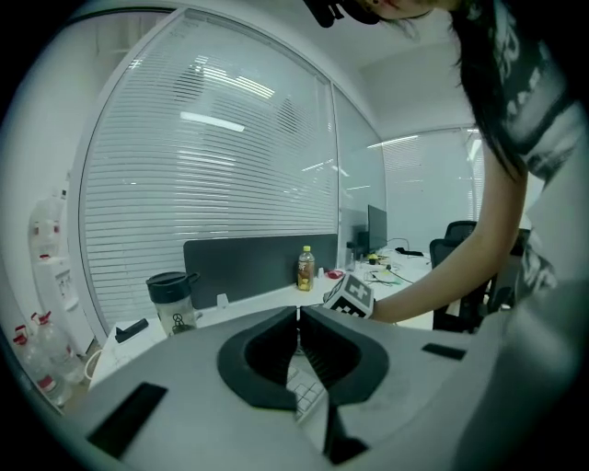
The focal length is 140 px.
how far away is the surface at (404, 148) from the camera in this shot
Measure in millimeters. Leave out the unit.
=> 1451
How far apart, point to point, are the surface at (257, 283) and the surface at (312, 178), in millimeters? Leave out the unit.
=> 633
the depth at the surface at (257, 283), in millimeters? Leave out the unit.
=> 538
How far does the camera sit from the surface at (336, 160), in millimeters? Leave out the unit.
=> 911
